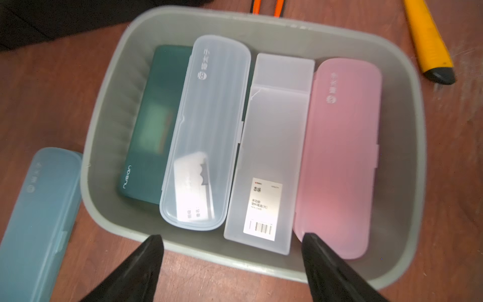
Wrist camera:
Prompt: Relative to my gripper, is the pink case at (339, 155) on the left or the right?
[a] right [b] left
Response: a

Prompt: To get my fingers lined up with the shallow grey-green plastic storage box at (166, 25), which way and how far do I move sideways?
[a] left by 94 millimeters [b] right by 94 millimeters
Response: a

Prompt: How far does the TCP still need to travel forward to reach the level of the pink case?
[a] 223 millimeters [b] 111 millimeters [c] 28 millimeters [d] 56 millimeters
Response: b

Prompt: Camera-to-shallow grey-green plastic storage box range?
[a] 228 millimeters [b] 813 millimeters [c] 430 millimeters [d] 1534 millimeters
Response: a

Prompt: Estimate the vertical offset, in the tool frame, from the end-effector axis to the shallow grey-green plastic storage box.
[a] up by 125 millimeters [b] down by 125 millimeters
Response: a

